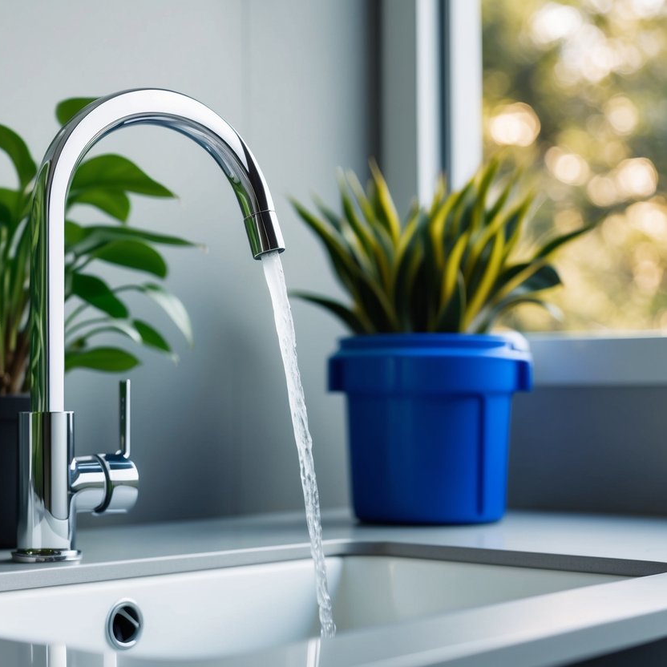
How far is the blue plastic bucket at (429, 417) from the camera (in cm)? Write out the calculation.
Edges: (327, 385), (532, 385)
Physical size ≈ 20.7 cm
Apparent size = 532 - 327 = 205 px
Focal length ≈ 1080 px
Distance from the camera = focal length · physical size / apparent size = 1080 · 20.7 / 205 = 109.1 cm
